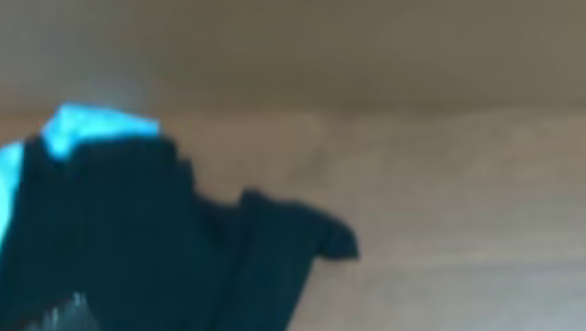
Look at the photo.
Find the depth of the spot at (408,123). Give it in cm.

65.8 centimeters

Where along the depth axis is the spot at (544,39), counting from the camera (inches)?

21.9 inches

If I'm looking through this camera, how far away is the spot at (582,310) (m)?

0.539 meters

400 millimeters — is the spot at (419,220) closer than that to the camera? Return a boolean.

False

